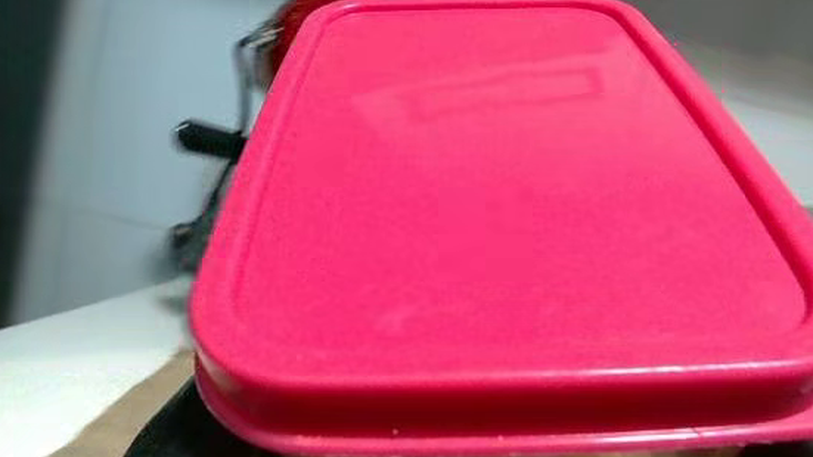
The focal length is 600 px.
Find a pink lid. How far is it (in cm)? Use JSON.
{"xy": [502, 236], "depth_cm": 6.1}
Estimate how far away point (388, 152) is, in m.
0.070
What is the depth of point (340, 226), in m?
0.061
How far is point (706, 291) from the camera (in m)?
0.056
